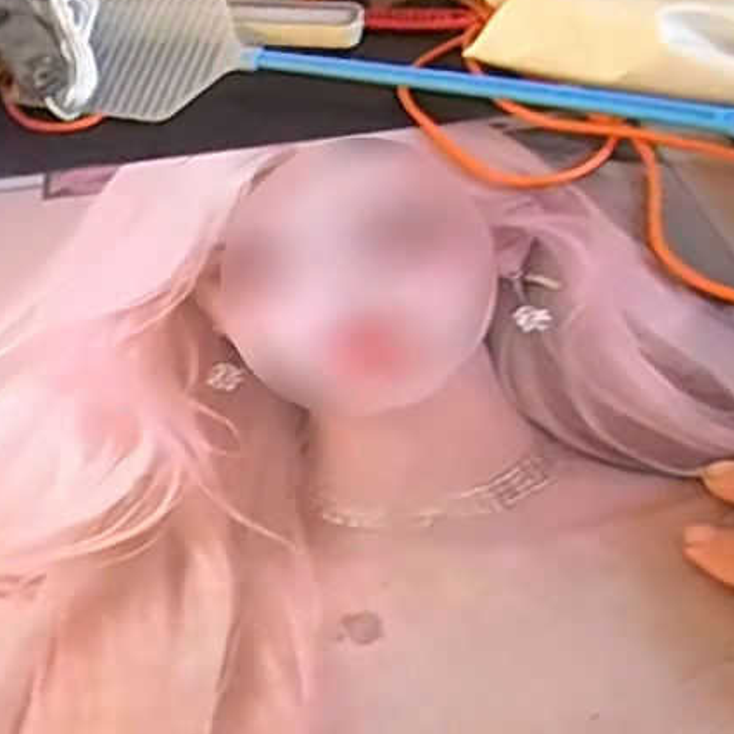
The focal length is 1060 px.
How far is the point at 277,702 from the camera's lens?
36.6cm

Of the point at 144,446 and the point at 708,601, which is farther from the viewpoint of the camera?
the point at 144,446

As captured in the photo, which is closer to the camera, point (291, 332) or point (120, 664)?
point (120, 664)

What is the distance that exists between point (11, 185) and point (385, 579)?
35.1 cm

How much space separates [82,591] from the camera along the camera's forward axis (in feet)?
1.310

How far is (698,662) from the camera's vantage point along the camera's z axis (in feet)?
1.232

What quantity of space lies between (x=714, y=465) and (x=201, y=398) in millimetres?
218

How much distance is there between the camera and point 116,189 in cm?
59.9

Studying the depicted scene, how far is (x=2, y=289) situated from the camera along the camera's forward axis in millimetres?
528

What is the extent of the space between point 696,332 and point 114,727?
306mm

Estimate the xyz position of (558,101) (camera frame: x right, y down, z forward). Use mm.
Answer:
(114, -159, 624)

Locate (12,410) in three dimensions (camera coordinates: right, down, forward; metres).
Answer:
(-0.156, 0.019, 0.465)

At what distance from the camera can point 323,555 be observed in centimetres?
40.9

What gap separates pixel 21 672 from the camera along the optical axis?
1.234ft

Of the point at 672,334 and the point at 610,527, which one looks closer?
the point at 610,527

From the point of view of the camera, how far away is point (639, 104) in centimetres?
61.4

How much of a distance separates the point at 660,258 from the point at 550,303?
0.226 ft

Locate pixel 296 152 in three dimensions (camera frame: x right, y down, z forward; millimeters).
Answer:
(-41, -125, 608)

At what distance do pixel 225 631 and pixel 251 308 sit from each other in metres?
0.180

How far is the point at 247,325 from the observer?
509 millimetres

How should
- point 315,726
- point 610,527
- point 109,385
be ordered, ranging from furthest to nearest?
point 109,385, point 610,527, point 315,726

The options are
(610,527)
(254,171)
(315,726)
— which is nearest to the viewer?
(315,726)

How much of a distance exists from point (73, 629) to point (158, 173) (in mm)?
304
